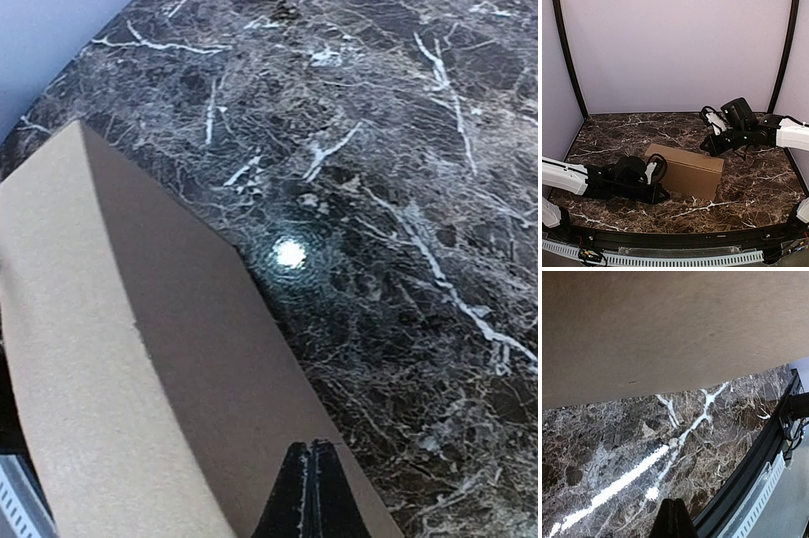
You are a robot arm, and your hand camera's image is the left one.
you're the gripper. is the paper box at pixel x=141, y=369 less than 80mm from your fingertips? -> Yes.
